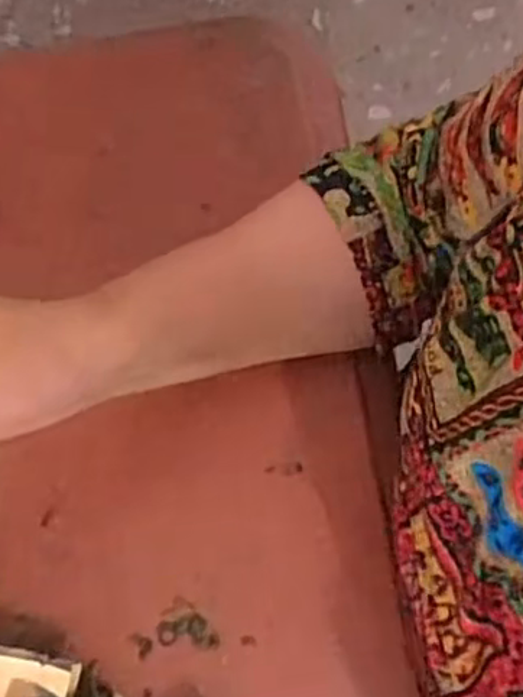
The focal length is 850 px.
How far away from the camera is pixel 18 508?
0.438 m

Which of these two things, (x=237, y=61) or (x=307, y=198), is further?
(x=237, y=61)

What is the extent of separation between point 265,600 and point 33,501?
4.92 inches

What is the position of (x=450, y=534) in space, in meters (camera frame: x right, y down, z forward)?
(0.072, 0.071, 0.328)

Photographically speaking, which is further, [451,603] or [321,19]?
[321,19]

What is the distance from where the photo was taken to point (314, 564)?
16.57 inches

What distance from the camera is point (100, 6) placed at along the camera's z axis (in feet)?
4.474

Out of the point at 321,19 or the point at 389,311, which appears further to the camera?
the point at 321,19

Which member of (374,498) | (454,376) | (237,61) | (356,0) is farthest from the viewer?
(356,0)

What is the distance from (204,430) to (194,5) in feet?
3.814

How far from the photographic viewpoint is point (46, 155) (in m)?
0.481

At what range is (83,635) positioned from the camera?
416 millimetres

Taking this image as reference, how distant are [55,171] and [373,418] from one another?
0.227 metres

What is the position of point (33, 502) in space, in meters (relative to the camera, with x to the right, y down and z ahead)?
(-0.113, 0.076, 0.435)

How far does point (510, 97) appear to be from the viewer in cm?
31.1

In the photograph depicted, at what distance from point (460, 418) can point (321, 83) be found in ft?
1.273

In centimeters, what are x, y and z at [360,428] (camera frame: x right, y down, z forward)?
(5.2, 4.1, 44.5)

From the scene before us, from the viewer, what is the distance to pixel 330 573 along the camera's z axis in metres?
0.419

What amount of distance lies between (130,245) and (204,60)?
0.160 metres

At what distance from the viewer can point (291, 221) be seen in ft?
1.307

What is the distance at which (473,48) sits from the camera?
1.278 m

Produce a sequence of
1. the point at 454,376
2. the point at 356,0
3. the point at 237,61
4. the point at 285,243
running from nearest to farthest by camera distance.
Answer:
1. the point at 454,376
2. the point at 285,243
3. the point at 237,61
4. the point at 356,0

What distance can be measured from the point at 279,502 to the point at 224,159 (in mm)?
307
